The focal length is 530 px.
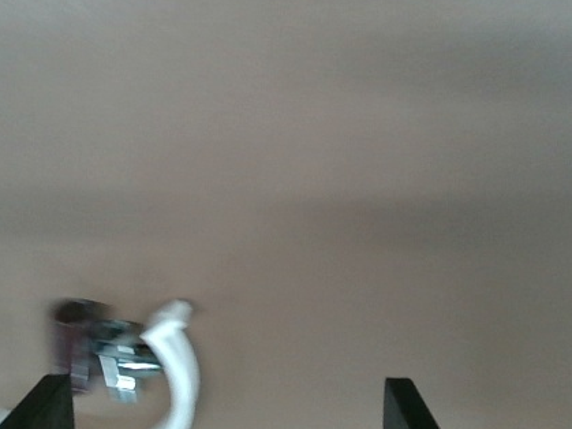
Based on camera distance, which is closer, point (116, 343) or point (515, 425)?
point (116, 343)

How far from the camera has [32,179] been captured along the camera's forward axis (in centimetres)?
32.5

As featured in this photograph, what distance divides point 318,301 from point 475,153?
0.454ft

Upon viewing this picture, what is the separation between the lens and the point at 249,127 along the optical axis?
315 mm

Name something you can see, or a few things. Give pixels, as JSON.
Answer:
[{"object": "white ring", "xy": [178, 398]}]

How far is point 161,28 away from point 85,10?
0.143 feet

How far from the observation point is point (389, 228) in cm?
34.2

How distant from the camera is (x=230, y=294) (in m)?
0.359

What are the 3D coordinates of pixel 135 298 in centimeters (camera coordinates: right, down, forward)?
(-10.3, 5.8, 35.9)

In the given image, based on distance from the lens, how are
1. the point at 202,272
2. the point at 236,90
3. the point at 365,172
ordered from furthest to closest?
the point at 202,272
the point at 365,172
the point at 236,90

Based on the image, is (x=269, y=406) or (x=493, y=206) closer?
(x=493, y=206)

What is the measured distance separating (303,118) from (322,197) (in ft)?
0.170

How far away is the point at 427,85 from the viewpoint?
0.308 metres

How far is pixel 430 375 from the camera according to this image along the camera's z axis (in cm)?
38.8

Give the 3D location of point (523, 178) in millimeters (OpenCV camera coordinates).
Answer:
(146, -22, 332)

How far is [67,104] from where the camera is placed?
0.308 meters

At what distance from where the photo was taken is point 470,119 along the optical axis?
316 millimetres

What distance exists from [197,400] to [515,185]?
26.8cm
